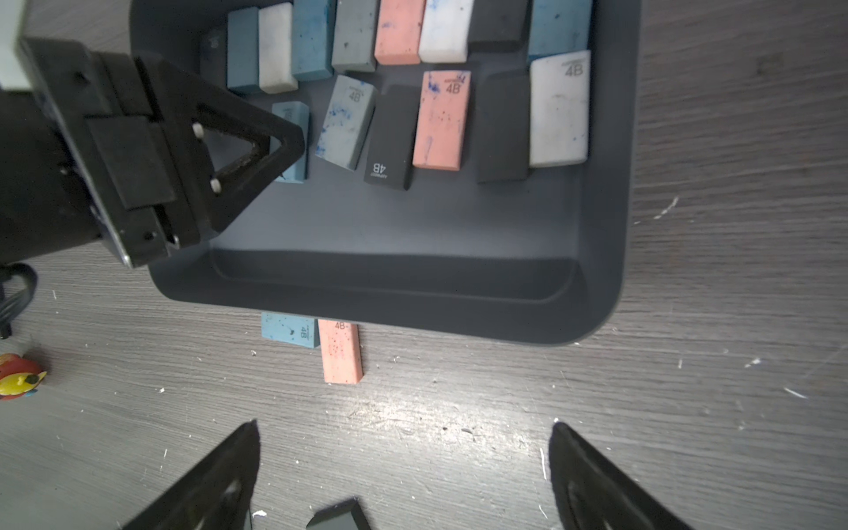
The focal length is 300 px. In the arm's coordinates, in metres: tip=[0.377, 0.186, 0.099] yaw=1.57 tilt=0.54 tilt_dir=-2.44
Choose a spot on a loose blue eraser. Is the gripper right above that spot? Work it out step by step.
Loose blue eraser: at (289, 330)
Going straight down, the gripper lands at: (464, 352)
Gap right in the picture ~ -0.117 m
Gap up in the picture ~ 0.004 m
Picture right, in the arm's axes = (cos(yaw), sin(yaw)) = (cos(1.57), sin(1.57)) = (0.001, 1.000)
Picture up, in the arm's axes = (-sin(yaw), cos(yaw)) = (-1.000, 0.001)
Move = gap right * picture right + gap up * picture up = -0.117 * (0.001, 1.000) + 0.004 * (-1.000, 0.001) = (-0.004, -0.117) m
Target = tip + move = (0.377, 0.186) + (-0.004, -0.117) = (0.373, 0.069) m
Distance to move = sqrt((-0.004)**2 + (-0.117)**2) = 0.117 m
Lined up (within 0.02 m)? 0.117 >= 0.02, so no
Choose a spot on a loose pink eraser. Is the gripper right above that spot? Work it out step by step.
Loose pink eraser: at (342, 353)
Going straight down, the gripper lands at: (464, 352)
Gap right in the picture ~ -0.076 m
Gap up in the picture ~ -0.006 m
Picture right, in the arm's axes = (cos(yaw), sin(yaw)) = (cos(1.57), sin(1.57)) = (0.001, 1.000)
Picture up, in the arm's axes = (-sin(yaw), cos(yaw)) = (-1.000, 0.001)
Move = gap right * picture right + gap up * picture up = -0.076 * (0.001, 1.000) + (-0.006) * (-1.000, 0.001) = (0.006, -0.076) m
Target = tip + move = (0.377, 0.186) + (0.006, -0.076) = (0.383, 0.110) m
Distance to move = sqrt(0.006**2 + (-0.076)**2) = 0.076 m
Lined up (within 0.02 m)? 0.076 >= 0.02, so no
